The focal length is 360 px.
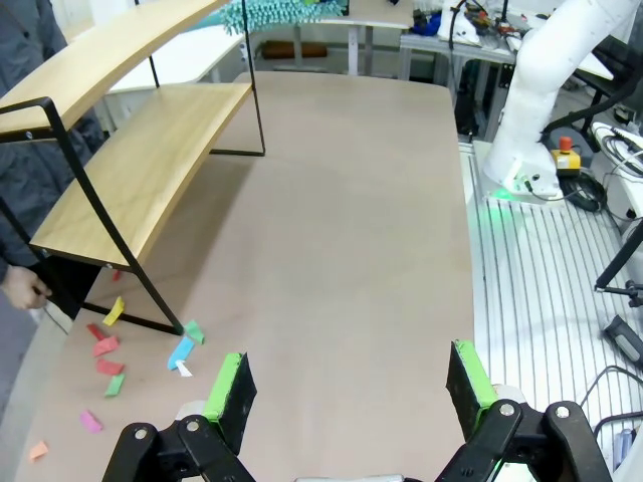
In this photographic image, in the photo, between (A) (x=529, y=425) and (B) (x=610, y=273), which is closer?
(A) (x=529, y=425)

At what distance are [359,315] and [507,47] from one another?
1.865 m

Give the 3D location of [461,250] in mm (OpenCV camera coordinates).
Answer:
(213, 5, 550)

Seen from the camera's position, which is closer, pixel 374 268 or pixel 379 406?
pixel 379 406

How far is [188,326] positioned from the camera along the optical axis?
47.8 centimetres

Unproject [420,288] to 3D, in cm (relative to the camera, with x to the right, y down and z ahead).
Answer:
(13.5, 5.9, 51.0)

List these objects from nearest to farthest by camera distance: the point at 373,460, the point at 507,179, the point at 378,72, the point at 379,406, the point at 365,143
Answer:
the point at 373,460 → the point at 379,406 → the point at 365,143 → the point at 507,179 → the point at 378,72

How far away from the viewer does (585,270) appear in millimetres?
681

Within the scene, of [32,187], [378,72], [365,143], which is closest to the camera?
[32,187]

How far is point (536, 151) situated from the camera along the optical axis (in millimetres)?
766

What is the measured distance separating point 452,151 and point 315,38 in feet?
9.009

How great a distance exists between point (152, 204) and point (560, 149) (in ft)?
3.265

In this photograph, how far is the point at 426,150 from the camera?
0.715 meters

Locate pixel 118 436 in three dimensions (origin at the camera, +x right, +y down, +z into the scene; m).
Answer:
(-0.269, 0.244, 0.373)

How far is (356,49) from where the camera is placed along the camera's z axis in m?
1.737

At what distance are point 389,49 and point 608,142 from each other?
2.793 meters

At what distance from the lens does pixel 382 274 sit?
0.528 metres

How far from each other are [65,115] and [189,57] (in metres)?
1.105

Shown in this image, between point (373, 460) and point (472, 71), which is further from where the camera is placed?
point (472, 71)

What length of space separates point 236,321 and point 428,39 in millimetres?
1706

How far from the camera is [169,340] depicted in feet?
1.523

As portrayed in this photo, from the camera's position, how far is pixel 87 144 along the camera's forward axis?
0.645 meters

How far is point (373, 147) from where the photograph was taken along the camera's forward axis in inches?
28.42
